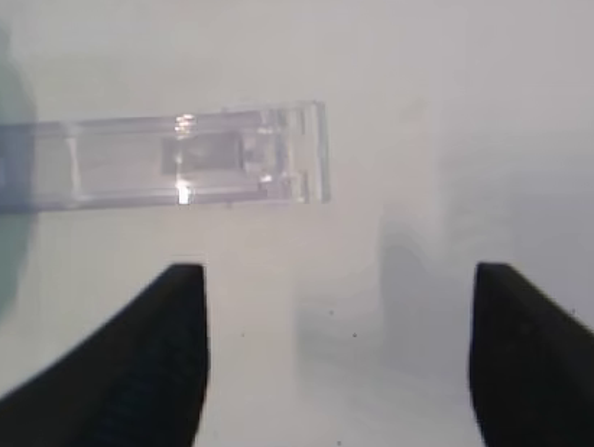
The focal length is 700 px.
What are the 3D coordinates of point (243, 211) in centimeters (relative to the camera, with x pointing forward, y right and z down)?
(27.0, -2.0, -0.4)

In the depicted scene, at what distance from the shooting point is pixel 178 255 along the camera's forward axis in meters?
0.27

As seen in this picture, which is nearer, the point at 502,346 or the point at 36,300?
the point at 502,346

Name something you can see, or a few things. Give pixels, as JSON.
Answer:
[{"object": "clear holder", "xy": [151, 159]}]

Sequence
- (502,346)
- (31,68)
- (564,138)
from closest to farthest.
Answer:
(502,346)
(564,138)
(31,68)

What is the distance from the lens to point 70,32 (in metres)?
0.28

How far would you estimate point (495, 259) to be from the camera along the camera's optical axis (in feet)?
0.85

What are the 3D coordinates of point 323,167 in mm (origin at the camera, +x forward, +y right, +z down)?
(267, 10, -21)

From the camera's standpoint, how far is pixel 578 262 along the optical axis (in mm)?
257

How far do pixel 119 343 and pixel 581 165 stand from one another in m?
0.21

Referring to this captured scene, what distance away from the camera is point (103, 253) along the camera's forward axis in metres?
0.27

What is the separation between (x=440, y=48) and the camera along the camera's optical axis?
265 mm

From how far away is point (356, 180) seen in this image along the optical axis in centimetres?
26.6

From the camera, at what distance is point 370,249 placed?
0.868ft

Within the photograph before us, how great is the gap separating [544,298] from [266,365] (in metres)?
0.18

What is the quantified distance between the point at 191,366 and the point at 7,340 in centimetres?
18.7

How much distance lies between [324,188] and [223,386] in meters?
0.08

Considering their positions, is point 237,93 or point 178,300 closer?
point 178,300
